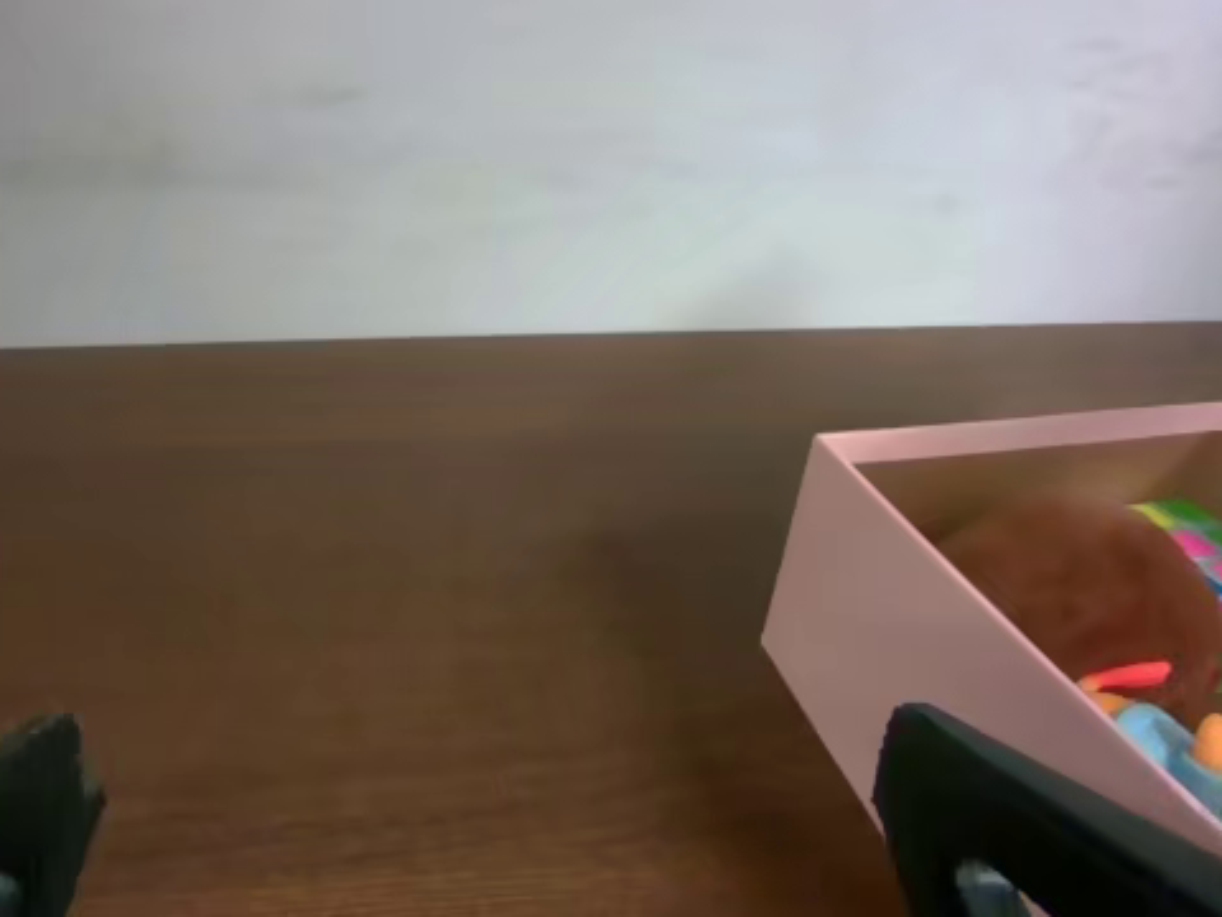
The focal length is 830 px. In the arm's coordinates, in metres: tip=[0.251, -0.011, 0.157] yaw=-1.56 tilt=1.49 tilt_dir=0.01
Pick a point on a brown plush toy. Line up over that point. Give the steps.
Brown plush toy: at (1083, 571)
Spot straight below the gripper: below the picture
Error right in the picture: about 0.204 m
Error up in the picture: about 0.158 m
Picture right, in the arm's axes = (cos(yaw), sin(yaw)) = (cos(-1.56), sin(-1.56)) = (0.011, -1.000)
Picture up, in the arm's axes = (-sin(yaw), cos(yaw)) = (1.000, 0.011)
Move = error right * picture right + error up * picture up = 0.204 * (0.011, -1.000) + 0.158 * (1.000, 0.011) = (0.160, -0.202) m
New position = tip + move = (0.251, -0.011) + (0.160, -0.202) = (0.411, -0.213) m
Length of the move = sqrt(0.160^2 + (-0.202)^2) = 0.258 m
Lined up to begin with (within 0.02 m)? 0.258 >= 0.02, so no
